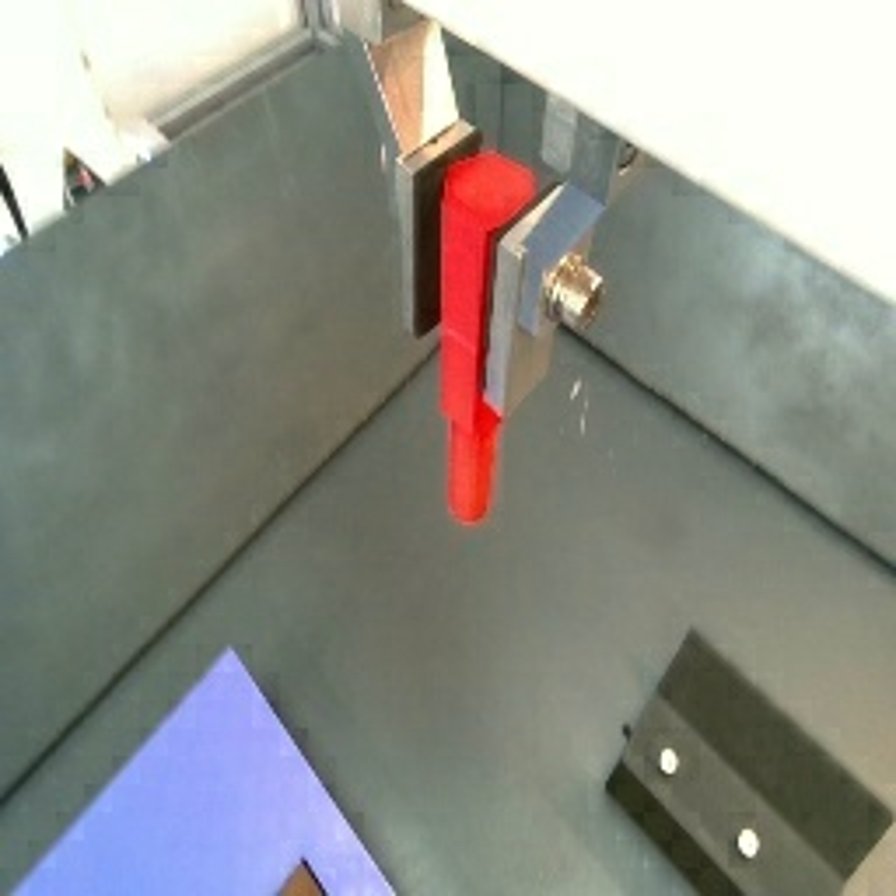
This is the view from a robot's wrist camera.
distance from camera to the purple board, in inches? 11.4
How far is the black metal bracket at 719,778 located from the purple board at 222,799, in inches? 11.3
